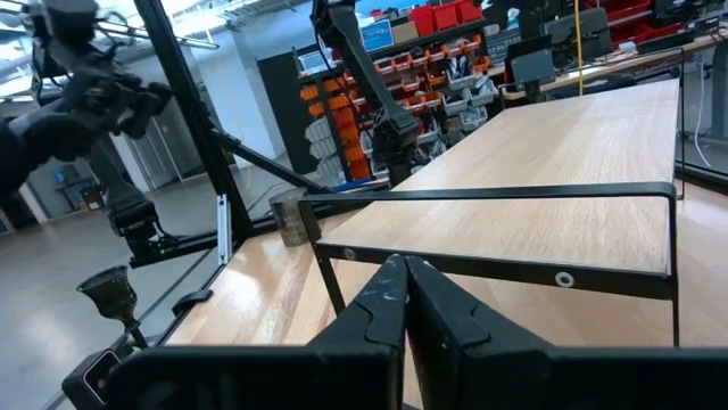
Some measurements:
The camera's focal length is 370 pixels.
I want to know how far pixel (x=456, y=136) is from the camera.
2.43 m
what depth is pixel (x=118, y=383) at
0.04 m
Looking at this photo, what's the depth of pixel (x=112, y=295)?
0.26 m
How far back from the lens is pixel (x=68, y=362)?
2.24 m
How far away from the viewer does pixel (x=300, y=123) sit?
4.55 m
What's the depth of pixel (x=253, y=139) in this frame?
4.86 m
